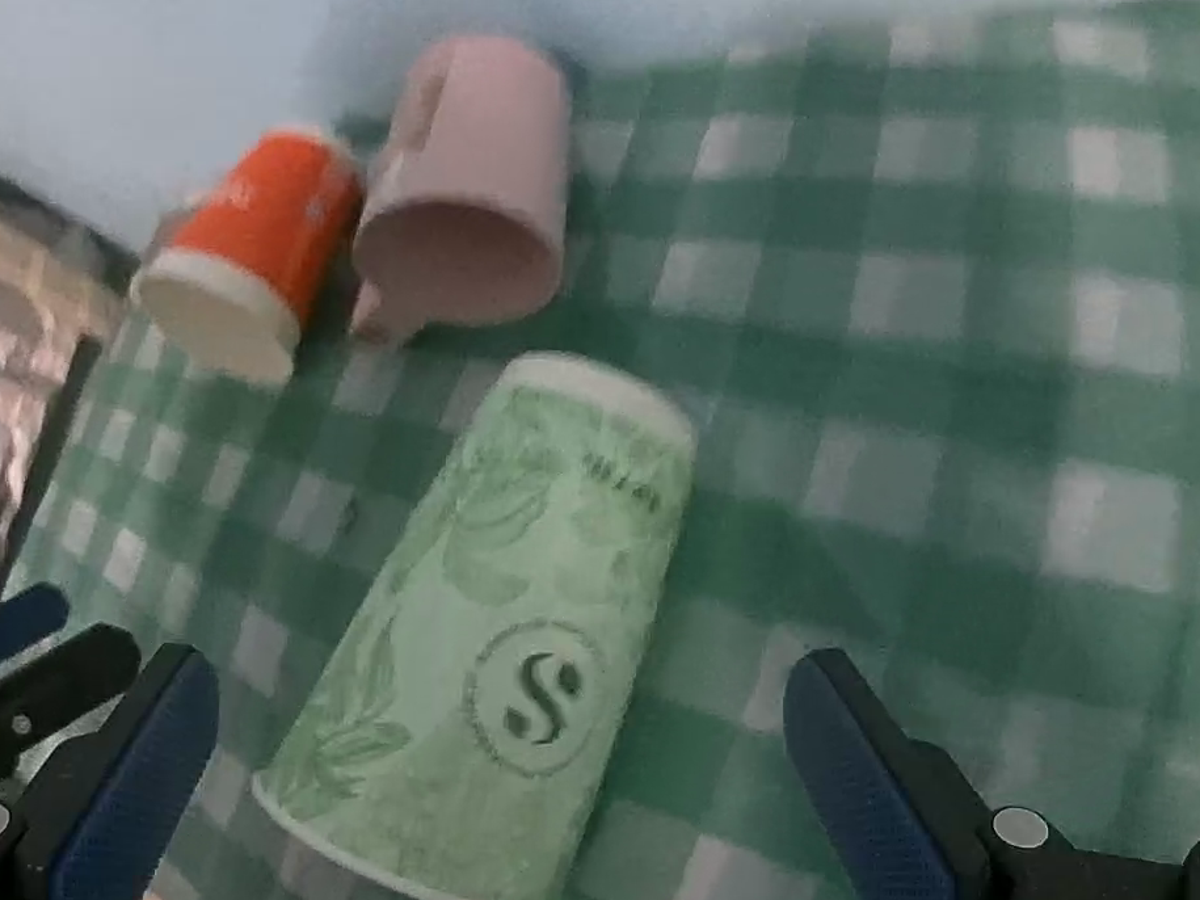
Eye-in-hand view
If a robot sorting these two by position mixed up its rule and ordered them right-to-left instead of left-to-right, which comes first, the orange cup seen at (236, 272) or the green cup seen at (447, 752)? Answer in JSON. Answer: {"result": "the green cup"}
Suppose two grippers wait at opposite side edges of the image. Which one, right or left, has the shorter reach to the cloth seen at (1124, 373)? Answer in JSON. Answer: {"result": "right"}
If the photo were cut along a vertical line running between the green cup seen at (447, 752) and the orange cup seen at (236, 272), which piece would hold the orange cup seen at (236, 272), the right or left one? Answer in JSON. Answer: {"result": "left"}
